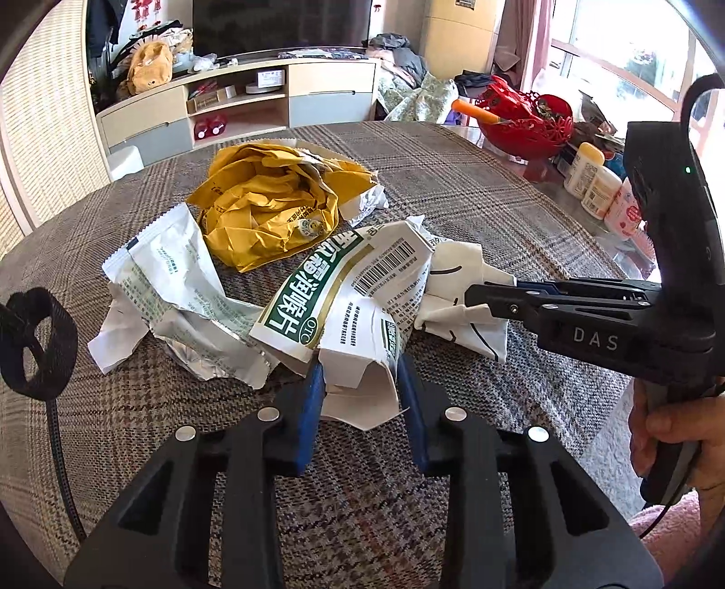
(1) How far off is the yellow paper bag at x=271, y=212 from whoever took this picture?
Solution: 17.2 cm.
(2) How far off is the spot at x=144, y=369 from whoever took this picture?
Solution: 13.2 cm.
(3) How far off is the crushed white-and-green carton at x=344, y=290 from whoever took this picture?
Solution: 14.2 cm.
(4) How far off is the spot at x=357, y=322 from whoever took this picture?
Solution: 13.0 cm.
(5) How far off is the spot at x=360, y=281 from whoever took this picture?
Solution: 14.6 cm.
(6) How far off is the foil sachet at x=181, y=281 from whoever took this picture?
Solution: 12.9 cm.
